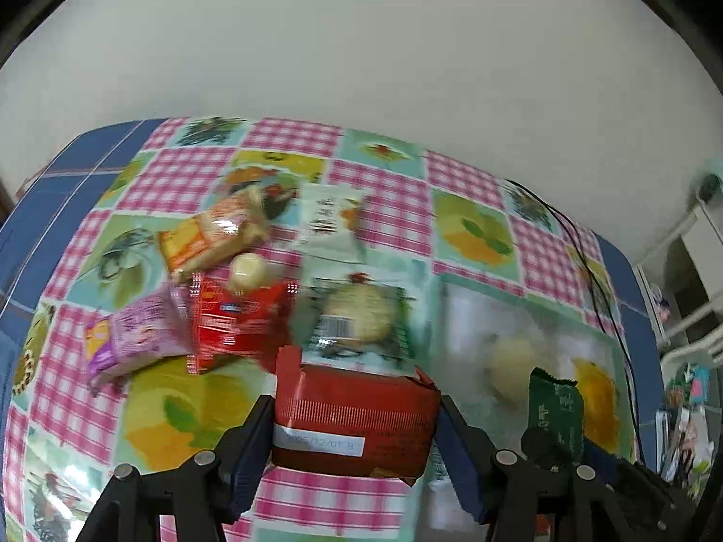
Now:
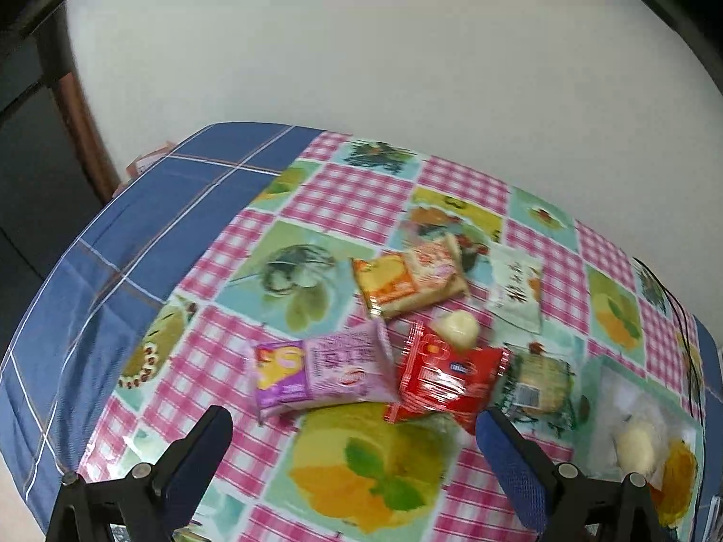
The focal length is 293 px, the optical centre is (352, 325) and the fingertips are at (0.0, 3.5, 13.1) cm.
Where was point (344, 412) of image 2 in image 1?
[158, 372]
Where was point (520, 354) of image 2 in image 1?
[335, 286]
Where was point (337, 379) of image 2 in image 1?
[133, 340]
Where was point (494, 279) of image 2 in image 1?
[301, 217]
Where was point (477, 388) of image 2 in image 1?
[251, 324]
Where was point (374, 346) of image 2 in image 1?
[165, 304]
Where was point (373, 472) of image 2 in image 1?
[190, 426]
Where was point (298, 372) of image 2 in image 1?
[107, 341]
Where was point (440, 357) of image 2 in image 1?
[216, 301]
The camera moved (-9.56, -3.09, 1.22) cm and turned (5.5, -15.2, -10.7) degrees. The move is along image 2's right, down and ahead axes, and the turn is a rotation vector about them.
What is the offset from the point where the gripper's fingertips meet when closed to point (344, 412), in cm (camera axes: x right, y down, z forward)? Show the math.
Same point in image 1: (158, 372)
Lens distortion: too large to triangulate
Depth ≈ 20.8 cm
Right of the camera ≈ -0.6 cm
Down from the camera ≈ 6.4 cm
From the fingertips = (right, down, depth) - fingertips = (-0.6, 6.4, 20.8) - (0.0, 3.5, 13.1) = (-0.6, 2.9, 7.7) cm
Would the fingertips close on that exact spot? no
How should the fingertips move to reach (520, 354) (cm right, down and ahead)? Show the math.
Same point in image 1: (335, 286)
Lens distortion: too large to triangulate
Depth ≈ 22.4 cm
Right of the camera ≈ 14.7 cm
Down from the camera ≈ 2.5 cm
From the fingertips = (right, down, depth) - fingertips = (14.7, 2.5, 22.4) - (0.0, 3.5, 13.1) = (14.7, -1.0, 9.3) cm
Would the fingertips close on that exact spot? no
